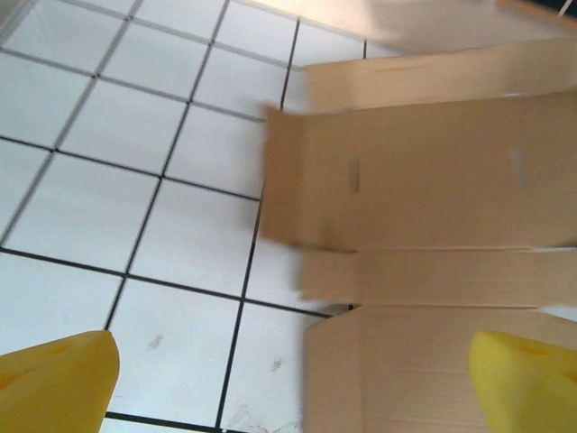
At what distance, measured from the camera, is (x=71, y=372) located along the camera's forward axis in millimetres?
76

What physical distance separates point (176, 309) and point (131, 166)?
145 mm

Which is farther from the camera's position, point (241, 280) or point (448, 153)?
point (448, 153)

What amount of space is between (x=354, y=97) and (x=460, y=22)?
221 mm

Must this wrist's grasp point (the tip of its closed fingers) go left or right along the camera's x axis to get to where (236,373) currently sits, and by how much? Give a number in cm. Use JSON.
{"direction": "left", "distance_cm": 4.2}

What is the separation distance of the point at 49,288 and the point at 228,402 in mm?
167

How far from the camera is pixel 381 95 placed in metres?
0.379

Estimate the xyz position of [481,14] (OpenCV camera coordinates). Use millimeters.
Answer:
(252, -263, 457)

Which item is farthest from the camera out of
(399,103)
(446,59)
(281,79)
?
(281,79)

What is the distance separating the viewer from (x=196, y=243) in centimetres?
32.3

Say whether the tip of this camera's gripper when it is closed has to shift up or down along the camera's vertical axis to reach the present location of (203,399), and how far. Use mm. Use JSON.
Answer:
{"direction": "down", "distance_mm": 104}

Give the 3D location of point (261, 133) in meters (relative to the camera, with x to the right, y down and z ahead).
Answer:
(-0.029, -0.093, 0.394)

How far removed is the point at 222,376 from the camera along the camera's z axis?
0.281 meters

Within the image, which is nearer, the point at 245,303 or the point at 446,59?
the point at 245,303

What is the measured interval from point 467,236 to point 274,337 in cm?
19.4

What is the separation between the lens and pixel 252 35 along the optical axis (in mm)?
460

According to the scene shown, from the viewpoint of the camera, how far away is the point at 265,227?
12.84 inches

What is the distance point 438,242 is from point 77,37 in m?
0.437

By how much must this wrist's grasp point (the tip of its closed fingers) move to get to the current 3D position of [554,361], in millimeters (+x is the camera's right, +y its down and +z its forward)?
(54, -5, -21)

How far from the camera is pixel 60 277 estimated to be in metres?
0.284

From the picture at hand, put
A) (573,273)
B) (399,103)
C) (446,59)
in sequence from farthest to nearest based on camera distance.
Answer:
(399,103) > (446,59) > (573,273)

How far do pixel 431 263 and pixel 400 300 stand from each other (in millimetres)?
44

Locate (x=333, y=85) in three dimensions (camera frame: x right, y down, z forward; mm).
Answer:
(49, -141, 376)

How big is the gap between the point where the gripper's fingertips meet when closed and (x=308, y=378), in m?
0.225

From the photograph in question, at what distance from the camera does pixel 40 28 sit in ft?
1.265

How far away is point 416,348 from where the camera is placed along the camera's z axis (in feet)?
0.968
